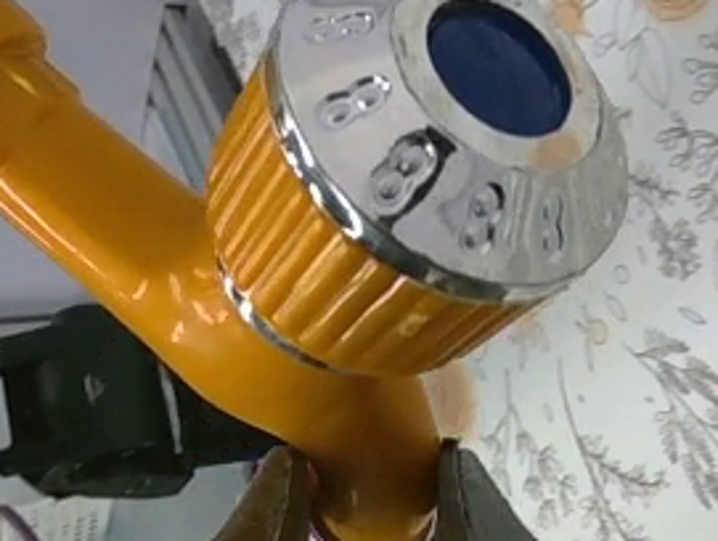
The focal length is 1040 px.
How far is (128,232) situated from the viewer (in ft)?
0.43

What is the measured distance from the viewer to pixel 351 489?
0.446 feet

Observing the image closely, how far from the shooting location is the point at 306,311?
0.11 m

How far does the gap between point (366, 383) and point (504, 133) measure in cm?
3.9

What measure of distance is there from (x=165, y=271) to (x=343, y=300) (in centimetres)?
3.1

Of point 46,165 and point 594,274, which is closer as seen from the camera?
point 46,165

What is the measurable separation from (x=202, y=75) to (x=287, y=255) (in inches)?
23.32

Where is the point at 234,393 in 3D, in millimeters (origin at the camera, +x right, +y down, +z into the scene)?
(-15, 15, 129)

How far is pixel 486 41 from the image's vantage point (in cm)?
11.3

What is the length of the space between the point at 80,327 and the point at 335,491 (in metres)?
0.37

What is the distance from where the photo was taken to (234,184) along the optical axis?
0.371 ft

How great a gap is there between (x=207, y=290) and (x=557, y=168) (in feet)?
0.15

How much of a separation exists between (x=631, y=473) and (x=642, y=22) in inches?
5.60

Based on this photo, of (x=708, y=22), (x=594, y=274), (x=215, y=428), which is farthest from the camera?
(x=215, y=428)

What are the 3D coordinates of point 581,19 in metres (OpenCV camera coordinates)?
(0.073, -0.082, 0.347)

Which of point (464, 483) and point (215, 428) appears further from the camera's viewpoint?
point (215, 428)

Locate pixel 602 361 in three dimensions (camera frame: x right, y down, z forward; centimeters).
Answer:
(8.1, 3.1, 34.3)

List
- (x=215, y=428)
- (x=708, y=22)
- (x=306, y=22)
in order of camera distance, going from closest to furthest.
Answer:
(x=306, y=22) < (x=708, y=22) < (x=215, y=428)

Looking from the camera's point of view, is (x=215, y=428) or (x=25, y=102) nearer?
(x=25, y=102)

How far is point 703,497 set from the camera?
0.30m

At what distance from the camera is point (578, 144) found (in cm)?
11.1

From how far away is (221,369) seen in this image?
0.421 feet

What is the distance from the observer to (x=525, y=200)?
0.10 m
